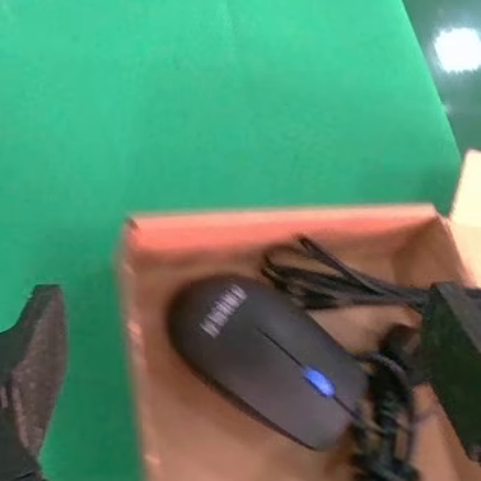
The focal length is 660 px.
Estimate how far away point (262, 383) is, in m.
0.32
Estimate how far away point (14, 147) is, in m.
0.37
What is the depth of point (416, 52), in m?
0.50
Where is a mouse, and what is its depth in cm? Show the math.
Pixel: (265, 356)
Edge pixels: (182, 291), (354, 420)
Span in the image = sqrt((354 - 182)^2 + (420 - 291)^2) = 215 px
Physical span: about 10.7 cm
Depth = focal length * physical span / span in the image = 660 * 10.7 / 215 = 32.8 cm
